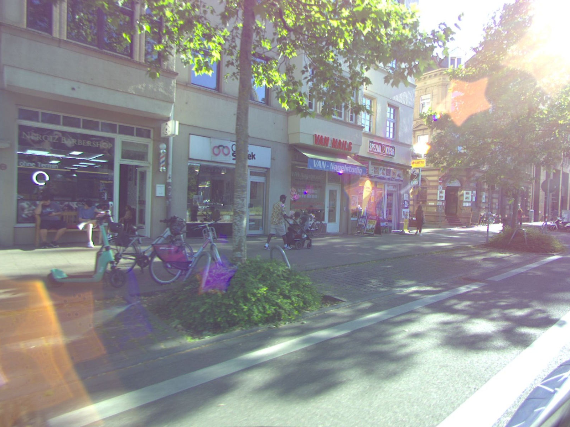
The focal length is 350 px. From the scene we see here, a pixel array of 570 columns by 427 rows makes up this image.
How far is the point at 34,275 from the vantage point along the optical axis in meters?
5.95

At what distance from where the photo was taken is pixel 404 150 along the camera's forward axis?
67.1ft

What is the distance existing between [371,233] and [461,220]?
18.5 m

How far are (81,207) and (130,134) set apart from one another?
2.53 metres

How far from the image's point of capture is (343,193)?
671 inches

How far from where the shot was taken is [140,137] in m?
10.5

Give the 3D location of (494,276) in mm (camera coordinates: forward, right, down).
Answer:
(8695, 4955, 1431)

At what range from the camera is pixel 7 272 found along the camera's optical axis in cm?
603

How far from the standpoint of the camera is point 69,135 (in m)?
9.23

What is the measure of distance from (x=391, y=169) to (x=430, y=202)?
15.4 meters

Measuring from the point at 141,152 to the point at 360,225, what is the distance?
35.3 ft

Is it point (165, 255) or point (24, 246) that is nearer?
point (165, 255)

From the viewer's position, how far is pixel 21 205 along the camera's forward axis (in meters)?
8.58

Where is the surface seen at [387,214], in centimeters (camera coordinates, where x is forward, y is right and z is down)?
(2103, 596, 4)

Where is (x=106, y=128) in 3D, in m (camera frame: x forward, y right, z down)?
(9.87, -5.13, -2.36)

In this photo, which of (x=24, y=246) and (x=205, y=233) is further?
(x=24, y=246)

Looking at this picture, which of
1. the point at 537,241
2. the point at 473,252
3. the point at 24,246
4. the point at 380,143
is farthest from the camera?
the point at 380,143

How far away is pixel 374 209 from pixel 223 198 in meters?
8.06

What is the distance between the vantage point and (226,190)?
1652 centimetres

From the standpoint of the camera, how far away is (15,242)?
842 centimetres

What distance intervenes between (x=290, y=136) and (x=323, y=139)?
4.72ft

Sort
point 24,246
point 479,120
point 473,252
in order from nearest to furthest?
point 24,246, point 473,252, point 479,120

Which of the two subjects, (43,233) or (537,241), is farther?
(537,241)
